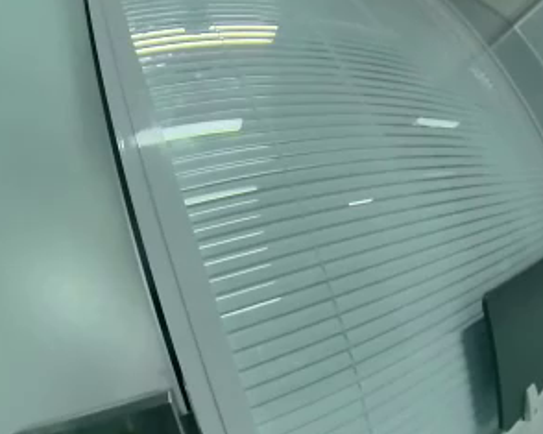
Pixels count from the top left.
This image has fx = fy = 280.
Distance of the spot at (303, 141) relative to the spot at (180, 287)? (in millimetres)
273 mm or so.
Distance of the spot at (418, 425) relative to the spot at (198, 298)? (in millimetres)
355 mm or so.
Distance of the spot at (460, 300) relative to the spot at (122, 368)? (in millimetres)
503 mm or so.
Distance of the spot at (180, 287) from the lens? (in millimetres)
Approximately 264 mm.
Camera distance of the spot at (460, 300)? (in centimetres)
I'd estimate 41.3 cm.
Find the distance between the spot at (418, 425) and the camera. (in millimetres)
Maybe 305 mm.
